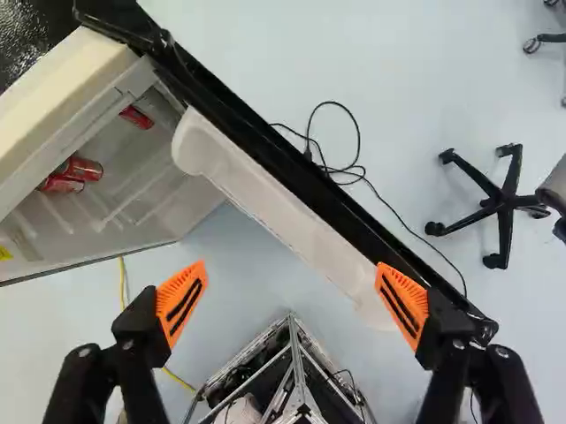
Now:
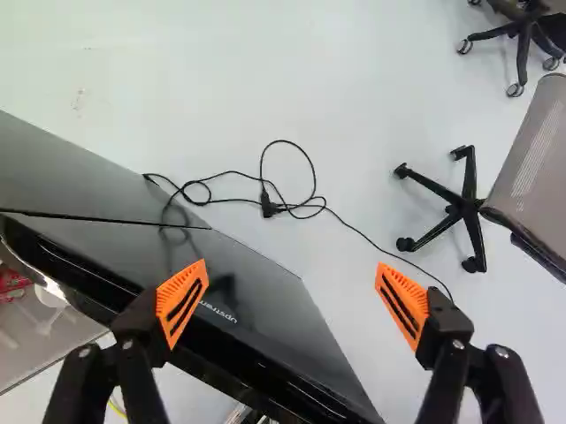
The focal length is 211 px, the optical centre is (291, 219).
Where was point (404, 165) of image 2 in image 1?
[451, 150]
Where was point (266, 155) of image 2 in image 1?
[316, 114]
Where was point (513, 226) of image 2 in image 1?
[564, 210]
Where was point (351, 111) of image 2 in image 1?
[409, 86]
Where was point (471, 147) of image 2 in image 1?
[519, 146]
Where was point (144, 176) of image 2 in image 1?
hidden
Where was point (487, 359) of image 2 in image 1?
on the gripper
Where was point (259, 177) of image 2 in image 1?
[305, 135]
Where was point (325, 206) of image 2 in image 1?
[363, 176]
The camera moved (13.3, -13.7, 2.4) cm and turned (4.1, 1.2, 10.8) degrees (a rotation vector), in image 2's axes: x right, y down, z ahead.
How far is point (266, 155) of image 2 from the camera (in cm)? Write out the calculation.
Match in image 1: (316, 114)
Lens distortion: small
Without the rotation = (316, 114) rotated by (-4.1, -1.2, -10.8) degrees = (293, 130)
Disparity in x = 293 - 266 = 27 px
Pixels from centre = 293 - 291 = 2 px
Depth = (focal length * move right - pixels from centre * move ahead) / disparity = (211 * 13.3 - 2 * 2.4) / 27 = (2806.3 - 4.8) / 27 = 2801.5 / 27 = 103.8 cm
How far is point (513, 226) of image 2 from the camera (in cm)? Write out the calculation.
Match in image 1: (564, 210)
Lens distortion: too large to triangulate
Depth by eye ≈ 52.5 cm
